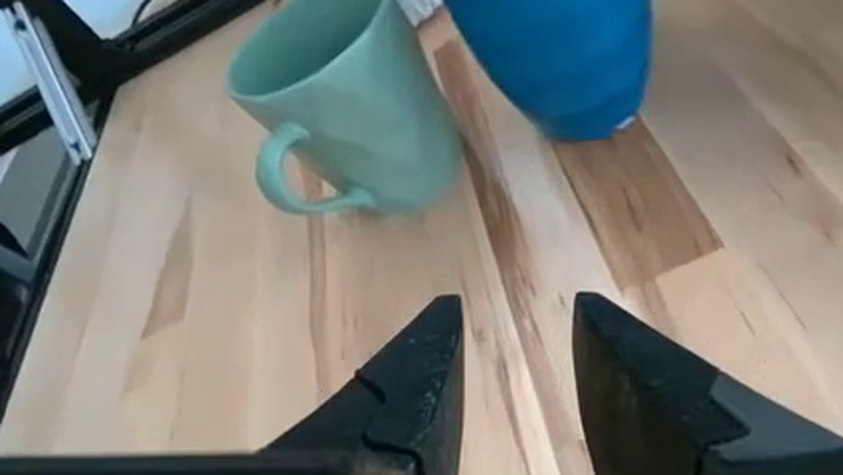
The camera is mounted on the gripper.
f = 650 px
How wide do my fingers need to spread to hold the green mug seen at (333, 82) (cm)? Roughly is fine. 8 cm.
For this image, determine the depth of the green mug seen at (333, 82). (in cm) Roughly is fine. 27 cm.
